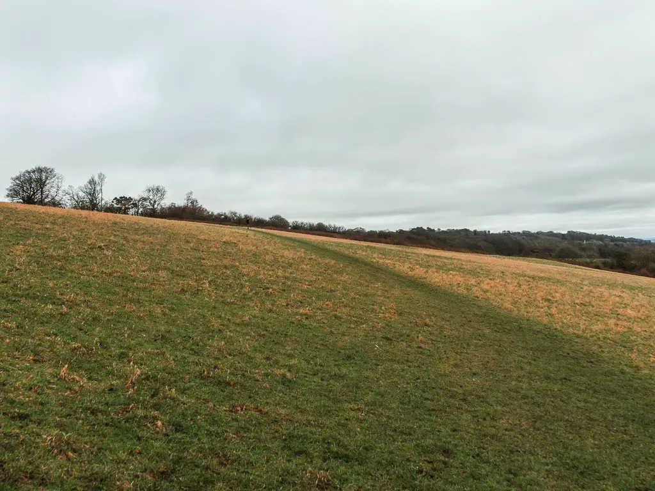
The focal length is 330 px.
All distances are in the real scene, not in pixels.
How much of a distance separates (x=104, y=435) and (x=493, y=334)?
1745 cm

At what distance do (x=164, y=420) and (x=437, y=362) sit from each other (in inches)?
391

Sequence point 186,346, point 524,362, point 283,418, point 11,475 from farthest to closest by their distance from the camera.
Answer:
point 524,362 > point 186,346 > point 283,418 > point 11,475

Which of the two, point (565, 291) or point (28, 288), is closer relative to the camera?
point (28, 288)

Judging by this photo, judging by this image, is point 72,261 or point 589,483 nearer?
point 589,483

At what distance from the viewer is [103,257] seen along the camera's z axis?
1755 centimetres

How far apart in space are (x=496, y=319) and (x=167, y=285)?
62.8ft

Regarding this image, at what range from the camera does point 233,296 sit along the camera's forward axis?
16469mm

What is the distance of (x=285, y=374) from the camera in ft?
33.1

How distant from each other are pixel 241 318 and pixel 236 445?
7747 millimetres

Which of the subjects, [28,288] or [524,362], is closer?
[28,288]

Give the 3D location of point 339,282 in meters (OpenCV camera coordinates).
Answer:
(0.84, 2.62, 23.31)

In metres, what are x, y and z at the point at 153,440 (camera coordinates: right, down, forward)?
(-3.31, 3.69, 6.20)

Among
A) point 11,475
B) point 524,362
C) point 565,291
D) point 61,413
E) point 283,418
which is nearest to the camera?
point 11,475

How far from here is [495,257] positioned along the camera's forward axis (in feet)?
211

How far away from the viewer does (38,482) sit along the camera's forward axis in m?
4.52

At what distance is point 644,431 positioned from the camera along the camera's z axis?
31.8 feet

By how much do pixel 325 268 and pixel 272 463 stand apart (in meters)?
20.5

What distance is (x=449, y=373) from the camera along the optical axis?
40.0 feet

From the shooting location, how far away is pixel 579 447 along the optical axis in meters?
8.48

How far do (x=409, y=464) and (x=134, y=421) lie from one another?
575 cm

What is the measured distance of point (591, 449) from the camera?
8398 mm

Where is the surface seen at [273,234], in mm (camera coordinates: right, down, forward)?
(-8185, -1598, 49500)
